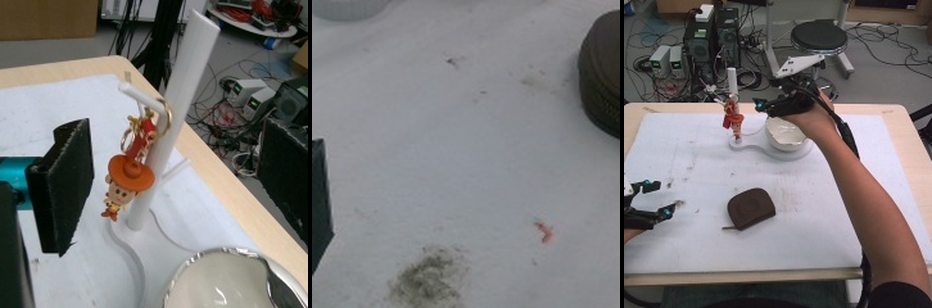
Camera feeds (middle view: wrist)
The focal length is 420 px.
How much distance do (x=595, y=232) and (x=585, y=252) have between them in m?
0.01

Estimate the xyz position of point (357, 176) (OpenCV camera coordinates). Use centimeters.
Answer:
(-5.1, 1.1, 19.6)

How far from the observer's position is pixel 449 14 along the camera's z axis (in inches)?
12.85

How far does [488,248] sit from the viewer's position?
0.568 ft

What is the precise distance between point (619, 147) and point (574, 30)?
129 mm

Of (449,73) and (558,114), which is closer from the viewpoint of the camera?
(558,114)

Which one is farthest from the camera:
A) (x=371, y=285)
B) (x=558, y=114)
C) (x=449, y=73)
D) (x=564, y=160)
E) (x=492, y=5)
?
(x=492, y=5)

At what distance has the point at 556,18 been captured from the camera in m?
0.33

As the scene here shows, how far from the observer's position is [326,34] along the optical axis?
29.3 centimetres

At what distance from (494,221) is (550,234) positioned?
24 millimetres

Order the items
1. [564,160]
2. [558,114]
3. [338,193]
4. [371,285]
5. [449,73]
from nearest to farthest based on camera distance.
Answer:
[371,285]
[338,193]
[564,160]
[558,114]
[449,73]

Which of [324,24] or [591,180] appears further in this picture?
[324,24]

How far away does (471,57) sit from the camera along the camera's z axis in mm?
282

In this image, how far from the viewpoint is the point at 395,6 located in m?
0.33

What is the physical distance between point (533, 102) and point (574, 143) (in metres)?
0.04

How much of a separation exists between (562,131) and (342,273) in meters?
0.14

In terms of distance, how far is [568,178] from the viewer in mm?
206

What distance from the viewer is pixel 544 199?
0.20 meters

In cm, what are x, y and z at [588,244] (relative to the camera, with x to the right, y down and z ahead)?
(5.1, 3.8, 17.8)

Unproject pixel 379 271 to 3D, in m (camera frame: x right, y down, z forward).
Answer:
(-0.034, 0.046, 0.161)

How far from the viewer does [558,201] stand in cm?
19.4

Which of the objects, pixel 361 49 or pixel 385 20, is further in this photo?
pixel 385 20

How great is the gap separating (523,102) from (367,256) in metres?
0.13
